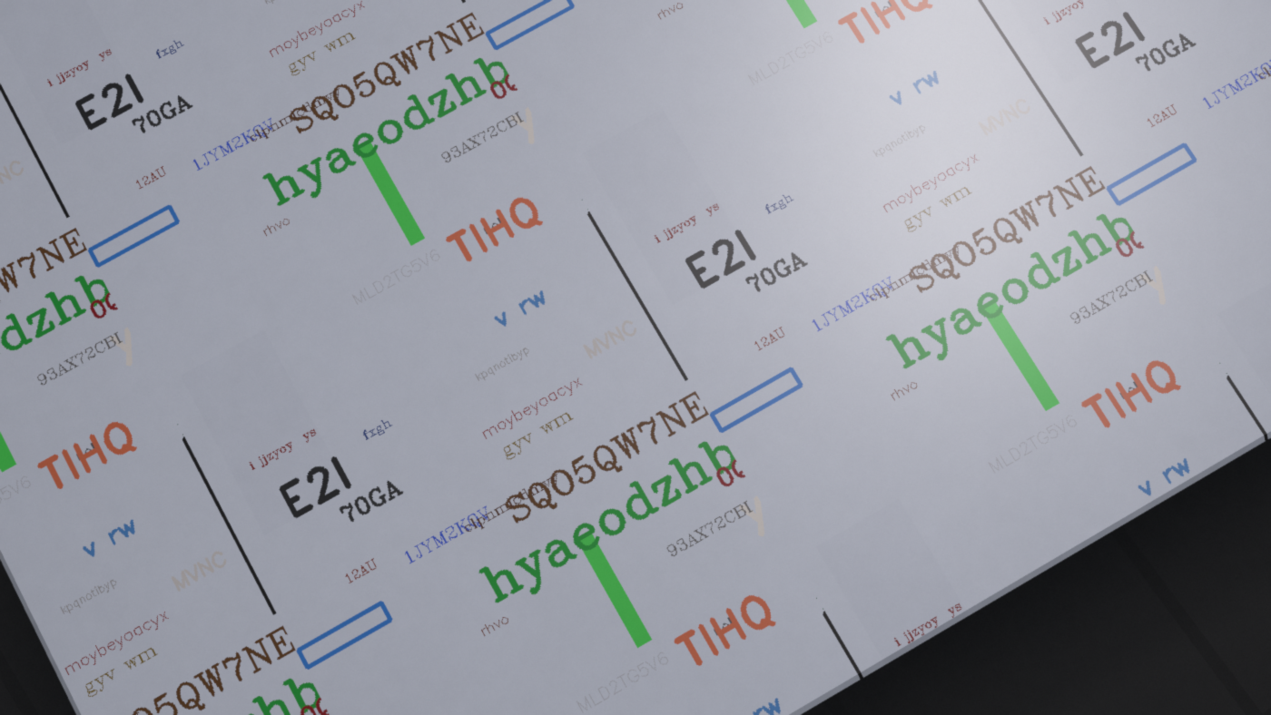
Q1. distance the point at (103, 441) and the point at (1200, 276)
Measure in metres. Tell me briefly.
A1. roughly 0.155m

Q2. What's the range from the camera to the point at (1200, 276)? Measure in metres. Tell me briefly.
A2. Estimated at 0.231m.

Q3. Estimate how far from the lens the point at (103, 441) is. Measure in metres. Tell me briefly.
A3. That's 0.230m.

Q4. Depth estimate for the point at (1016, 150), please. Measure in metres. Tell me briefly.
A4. I'd say 0.235m.

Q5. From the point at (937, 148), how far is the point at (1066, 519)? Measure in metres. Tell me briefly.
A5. Roughly 0.055m.

